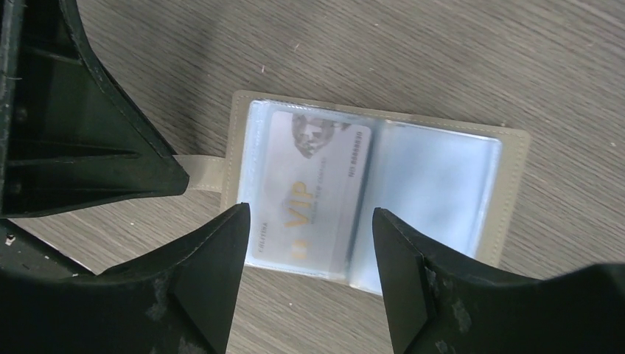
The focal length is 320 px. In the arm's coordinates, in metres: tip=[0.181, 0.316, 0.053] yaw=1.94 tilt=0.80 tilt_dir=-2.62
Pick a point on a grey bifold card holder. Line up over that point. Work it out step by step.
Grey bifold card holder: pixel (326, 161)
Spot straight below the gripper: (316, 203)
Gap right in the picture ≈ 0.006 m
Gap up in the picture ≈ 0.023 m
Picture right, in the arm's axes = (cos(yaw), sin(yaw)) = (cos(1.94), sin(1.94)) = (-0.361, 0.933)
Picture up, in the arm's axes = (-sin(yaw), cos(yaw)) = (-0.933, -0.361)
Move = gap right · picture right + gap up · picture up = 0.006 · (-0.361, 0.933) + 0.023 · (-0.933, -0.361) = (-0.024, -0.003) m
Target = tip + move = (0.181, 0.316) + (-0.024, -0.003) = (0.157, 0.313) m
Length of the move = √((-0.024)² + (-0.003)²) = 0.024 m
Lined up before the move (within 0.02 m)? 0.024 ≥ 0.02, so no
